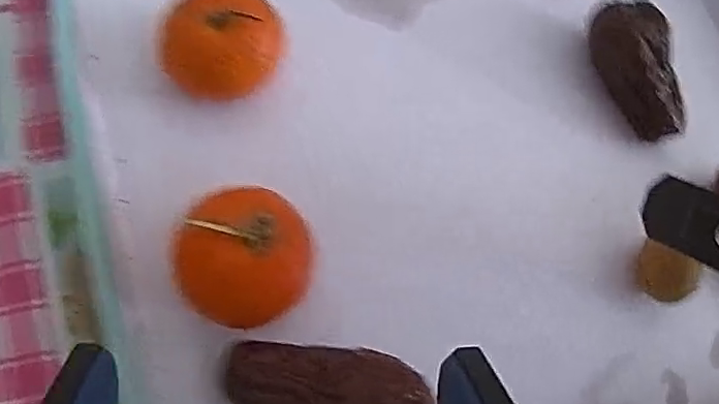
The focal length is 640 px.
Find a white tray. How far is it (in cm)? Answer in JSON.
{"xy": [458, 161], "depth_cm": 20.0}
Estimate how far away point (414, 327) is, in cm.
17.9
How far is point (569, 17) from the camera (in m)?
0.233
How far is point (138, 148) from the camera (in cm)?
18.7
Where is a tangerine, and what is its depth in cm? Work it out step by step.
Position in the image: (240, 241)
Opposite edges: (179, 287), (306, 224)
Size in the image = sqrt((306 - 179)^2 + (287 - 224)^2) = 142 px
Actual size ≈ 3.5 cm
Distance = focal length * actual size / size in the image = 640 * 3.5 / 142 = 15.8 cm
